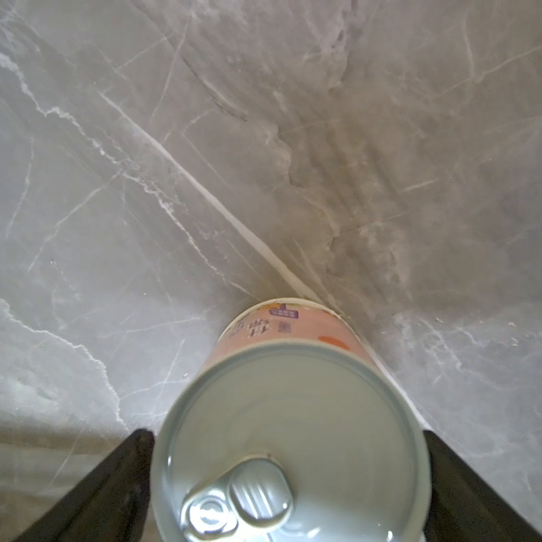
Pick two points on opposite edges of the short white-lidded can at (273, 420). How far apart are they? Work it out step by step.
Actual size ≈ 6.8 cm
Edge pixels: (165, 420), (416, 420)
Size in the image = 416 − 165 = 251 px
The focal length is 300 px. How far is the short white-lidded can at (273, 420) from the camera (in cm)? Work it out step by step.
Depth = focal length × actual size ÷ size in the image = 300 × 6.8 ÷ 251 = 8.1 cm
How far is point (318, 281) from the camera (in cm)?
14.2
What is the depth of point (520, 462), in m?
0.149
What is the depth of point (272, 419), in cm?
8.3
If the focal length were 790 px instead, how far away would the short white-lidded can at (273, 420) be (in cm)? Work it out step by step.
Depth = focal length × actual size ÷ size in the image = 790 × 6.8 ÷ 251 = 21.4 cm
